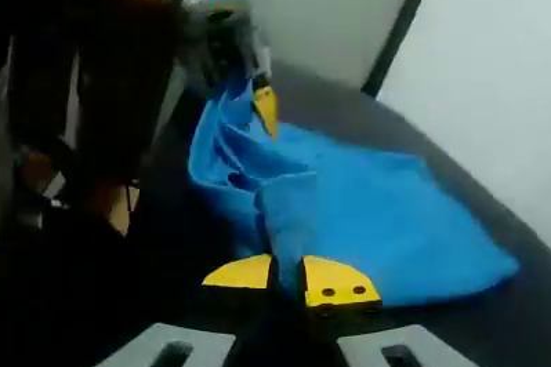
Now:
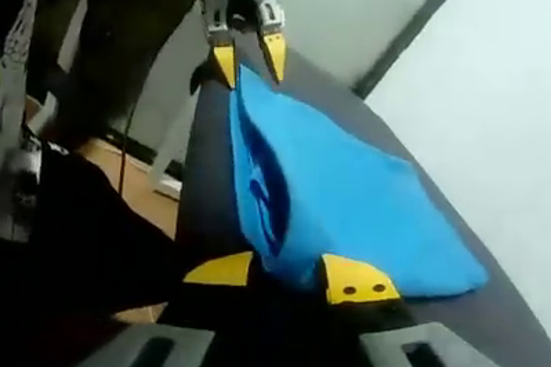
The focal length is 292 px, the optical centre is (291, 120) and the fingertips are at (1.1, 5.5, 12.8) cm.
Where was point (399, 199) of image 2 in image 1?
[407, 197]
